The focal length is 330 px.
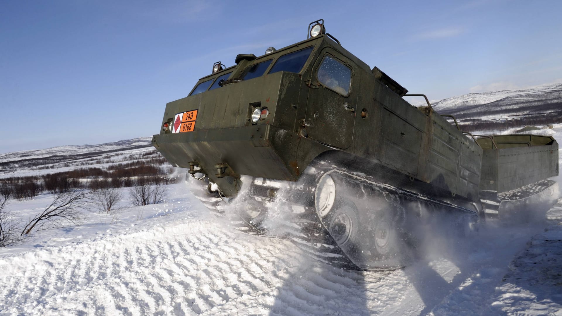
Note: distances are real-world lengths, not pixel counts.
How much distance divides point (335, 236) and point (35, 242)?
518cm

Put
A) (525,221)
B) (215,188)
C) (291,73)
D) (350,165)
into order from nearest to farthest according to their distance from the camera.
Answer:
1. (291,73)
2. (350,165)
3. (215,188)
4. (525,221)

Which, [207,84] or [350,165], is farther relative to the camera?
[207,84]

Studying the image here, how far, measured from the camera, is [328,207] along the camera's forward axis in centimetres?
348

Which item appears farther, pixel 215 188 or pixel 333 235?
pixel 215 188

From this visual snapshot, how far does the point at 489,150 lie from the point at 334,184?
207 inches

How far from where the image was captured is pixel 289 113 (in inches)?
121

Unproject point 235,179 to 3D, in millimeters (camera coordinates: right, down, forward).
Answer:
(-582, 273, 4184)

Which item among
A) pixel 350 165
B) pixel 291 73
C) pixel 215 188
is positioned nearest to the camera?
pixel 291 73

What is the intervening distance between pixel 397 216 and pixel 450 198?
72.4 inches

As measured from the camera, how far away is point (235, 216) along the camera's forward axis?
511cm

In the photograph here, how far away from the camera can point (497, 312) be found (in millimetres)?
2809

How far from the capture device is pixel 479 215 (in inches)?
260

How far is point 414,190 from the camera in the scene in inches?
201

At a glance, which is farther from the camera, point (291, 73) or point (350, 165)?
point (350, 165)

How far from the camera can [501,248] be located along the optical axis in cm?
534

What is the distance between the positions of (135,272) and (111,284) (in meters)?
0.40

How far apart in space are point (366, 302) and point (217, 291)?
175 cm

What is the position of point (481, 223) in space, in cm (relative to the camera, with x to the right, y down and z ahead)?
(409, 133, 671)

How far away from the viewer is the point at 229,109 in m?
3.55

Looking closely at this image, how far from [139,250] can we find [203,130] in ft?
9.21

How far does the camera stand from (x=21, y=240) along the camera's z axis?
227 inches

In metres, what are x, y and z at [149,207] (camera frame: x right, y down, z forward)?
(-4.41, 1.65, 11.05)
